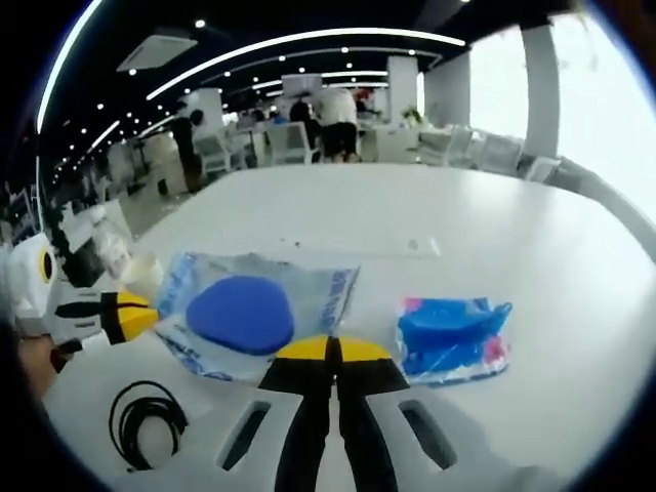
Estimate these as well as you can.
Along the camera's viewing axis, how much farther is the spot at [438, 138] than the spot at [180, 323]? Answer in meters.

2.4

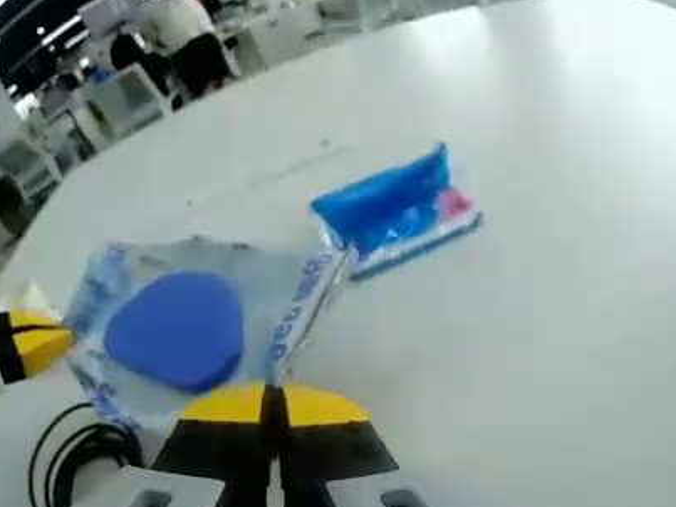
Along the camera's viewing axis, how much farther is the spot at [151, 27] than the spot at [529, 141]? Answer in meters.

1.5

